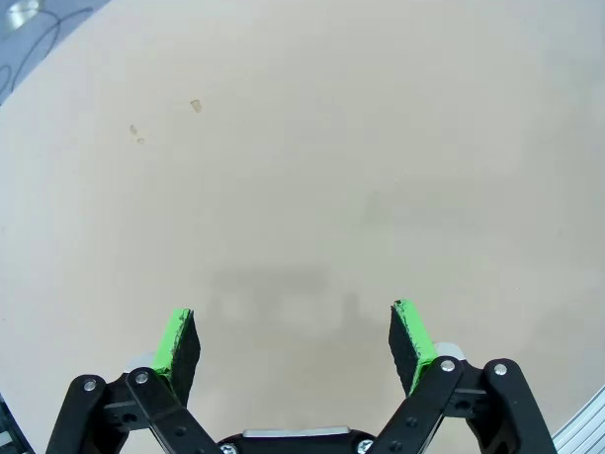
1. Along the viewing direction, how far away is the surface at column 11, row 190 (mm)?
It's 283 millimeters away.
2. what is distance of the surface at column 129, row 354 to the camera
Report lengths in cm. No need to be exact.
26 centimeters, roughly.
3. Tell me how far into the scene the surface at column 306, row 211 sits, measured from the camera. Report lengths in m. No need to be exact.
Depth: 0.25 meters.
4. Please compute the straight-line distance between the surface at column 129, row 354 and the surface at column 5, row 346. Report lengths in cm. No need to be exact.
About 18 centimeters.
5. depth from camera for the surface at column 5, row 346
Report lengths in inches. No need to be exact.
Roughly 11 inches from the viewpoint.
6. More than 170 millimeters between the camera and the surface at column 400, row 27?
Yes.
